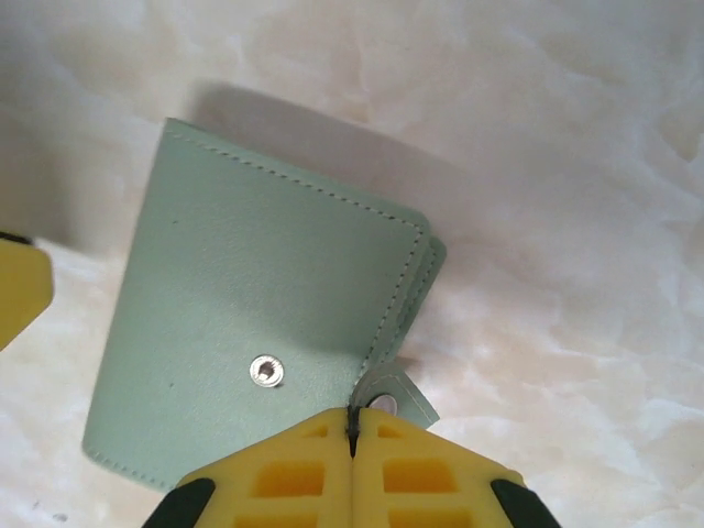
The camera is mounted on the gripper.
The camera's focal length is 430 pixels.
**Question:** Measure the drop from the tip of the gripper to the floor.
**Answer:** 4 cm

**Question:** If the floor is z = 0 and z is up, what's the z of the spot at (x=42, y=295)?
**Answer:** 2 cm

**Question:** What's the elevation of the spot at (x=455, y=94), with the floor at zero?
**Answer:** 0 cm

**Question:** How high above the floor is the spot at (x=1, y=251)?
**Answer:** 3 cm

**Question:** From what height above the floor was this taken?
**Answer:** 12 cm

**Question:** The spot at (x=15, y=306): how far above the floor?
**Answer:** 3 cm

